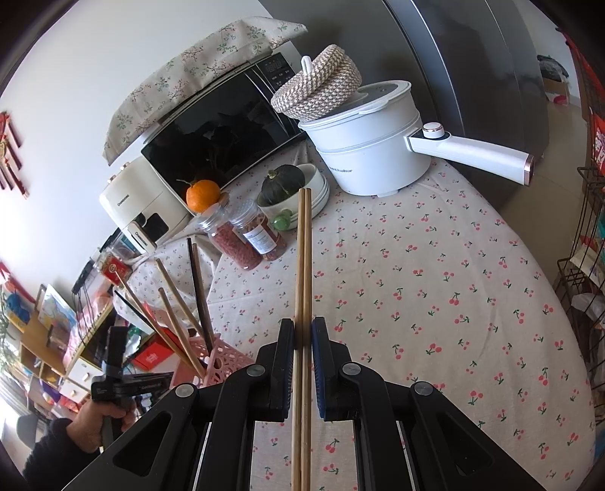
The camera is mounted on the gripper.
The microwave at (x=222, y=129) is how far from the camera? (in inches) 19.4
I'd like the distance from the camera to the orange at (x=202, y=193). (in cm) 45.4
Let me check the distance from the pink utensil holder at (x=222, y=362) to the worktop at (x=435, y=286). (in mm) 272
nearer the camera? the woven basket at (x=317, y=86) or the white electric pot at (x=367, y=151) woven basket
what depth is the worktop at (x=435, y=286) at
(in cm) 25.6
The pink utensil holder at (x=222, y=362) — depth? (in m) 0.242
